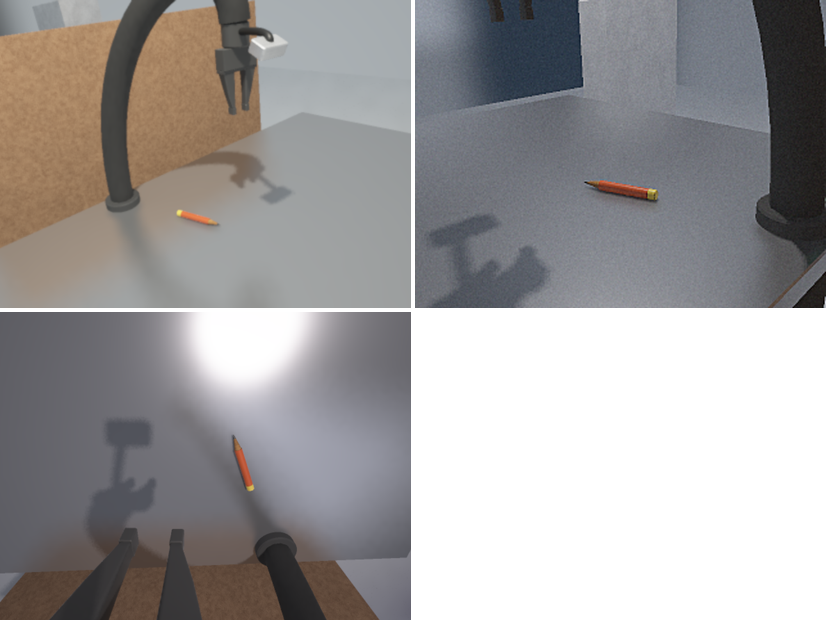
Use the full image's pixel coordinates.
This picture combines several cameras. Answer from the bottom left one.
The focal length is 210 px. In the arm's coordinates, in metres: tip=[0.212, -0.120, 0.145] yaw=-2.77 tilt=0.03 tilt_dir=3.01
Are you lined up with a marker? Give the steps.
Marker: at (243, 465)
Spot straight below the gripper: (177, 444)
Error right in the image ≈ 0.120 m
Error up in the image ≈ -0.032 m
Image right, in the arm's axes = (cos(yaw), sin(yaw)) = (cos(-2.77), sin(-2.77)) = (-0.932, -0.363)
Image up, in the arm's axes = (-sin(yaw), cos(yaw)) = (0.363, -0.932)
Move = error right × image right + error up × image up = 0.120 × (-0.932, -0.363) + (-0.032) × (0.363, -0.932) = (-0.123, -0.014) m
New position = tip + move = (0.212, -0.120) + (-0.123, -0.014) = (0.089, -0.134) m
Length of the move = √((-0.123)² + (-0.014)²) = 0.124 m
Lined up (within 0.02 m)? 0.124 ≥ 0.02, so no
